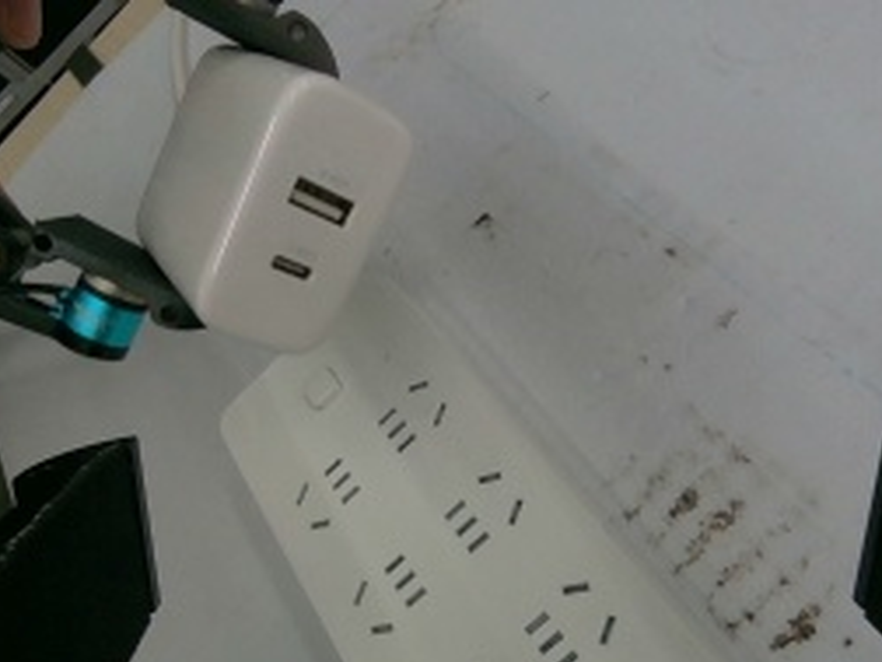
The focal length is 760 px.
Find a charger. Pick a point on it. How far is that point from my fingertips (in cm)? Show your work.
Where the fingertips would meet: pixel (482, 463), depth ~ 11.2 cm
Charger: pixel (281, 166), depth ~ 12.6 cm
Forward = object depth - fingertip depth = 12.6 - 11.2 = 1.4 cm
Right of the fingertips ~ -3.2 cm
Down from the fingertips ~ -4.8 cm
Total distance = sqrt(forward**2 + right**2 + down**2) = sqrt(1.4**2 + (-3.2)**2 + (-4.8)**2) = 5.9 cm
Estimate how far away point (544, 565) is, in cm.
21.2
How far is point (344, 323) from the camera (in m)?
0.274
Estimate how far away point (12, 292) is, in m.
0.159
